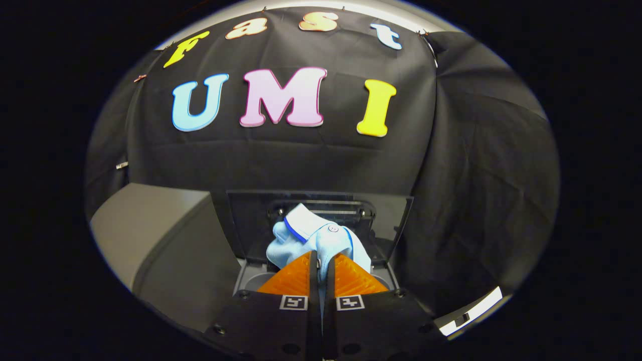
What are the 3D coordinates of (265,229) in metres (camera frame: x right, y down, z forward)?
(-0.118, 0.098, 0.308)

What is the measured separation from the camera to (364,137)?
70.5 cm

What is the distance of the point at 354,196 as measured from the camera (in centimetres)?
30.0

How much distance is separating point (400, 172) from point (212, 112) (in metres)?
1.002

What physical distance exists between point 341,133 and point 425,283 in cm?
106.8

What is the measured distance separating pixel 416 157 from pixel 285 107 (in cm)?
70.8

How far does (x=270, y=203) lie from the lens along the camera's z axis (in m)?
0.290

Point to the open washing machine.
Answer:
[165, 250]

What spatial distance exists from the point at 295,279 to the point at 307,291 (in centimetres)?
1.6

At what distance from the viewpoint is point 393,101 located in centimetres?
63.1

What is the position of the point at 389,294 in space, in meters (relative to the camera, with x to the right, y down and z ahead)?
(0.036, 0.067, 0.066)

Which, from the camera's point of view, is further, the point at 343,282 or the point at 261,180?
the point at 261,180

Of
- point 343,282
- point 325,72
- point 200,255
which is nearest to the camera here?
point 343,282

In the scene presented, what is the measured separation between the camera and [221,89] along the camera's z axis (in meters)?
0.501

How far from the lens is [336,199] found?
0.979ft

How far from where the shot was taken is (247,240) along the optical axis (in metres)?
0.313

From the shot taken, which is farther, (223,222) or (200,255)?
(223,222)

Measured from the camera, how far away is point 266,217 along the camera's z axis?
299 millimetres
